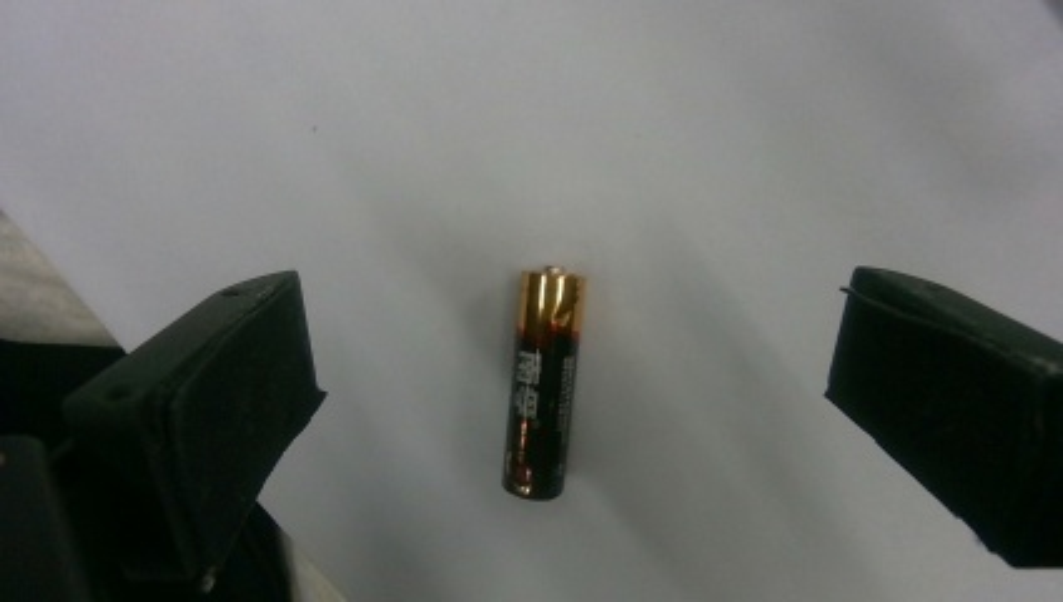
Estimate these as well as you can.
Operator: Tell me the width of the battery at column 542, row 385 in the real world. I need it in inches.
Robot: 0.5 in.
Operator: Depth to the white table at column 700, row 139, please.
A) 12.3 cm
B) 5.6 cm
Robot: A
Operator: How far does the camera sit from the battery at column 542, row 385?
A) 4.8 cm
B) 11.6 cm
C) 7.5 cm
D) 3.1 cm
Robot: B
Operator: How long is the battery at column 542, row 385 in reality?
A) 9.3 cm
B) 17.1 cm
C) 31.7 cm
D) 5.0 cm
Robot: D
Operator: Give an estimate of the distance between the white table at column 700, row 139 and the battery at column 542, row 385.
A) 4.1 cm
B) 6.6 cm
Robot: B
